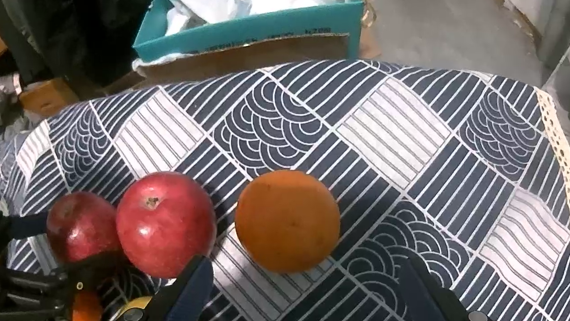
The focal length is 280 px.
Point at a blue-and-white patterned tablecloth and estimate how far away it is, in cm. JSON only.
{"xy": [407, 149], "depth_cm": 20.7}
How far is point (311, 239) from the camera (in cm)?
14.9
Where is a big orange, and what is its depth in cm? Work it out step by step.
Location: (288, 221)
Edge pixels: (235, 221), (339, 221)
Apparent span = 339 - 235 = 104 px
Actual span ≈ 6.0 cm
Distance = focal length * actual span / apparent span = 280 * 6.0 / 104 = 16.2 cm
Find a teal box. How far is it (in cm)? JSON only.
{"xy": [246, 32], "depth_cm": 33.8}
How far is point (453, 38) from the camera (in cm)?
83.9
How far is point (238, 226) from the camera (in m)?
0.16
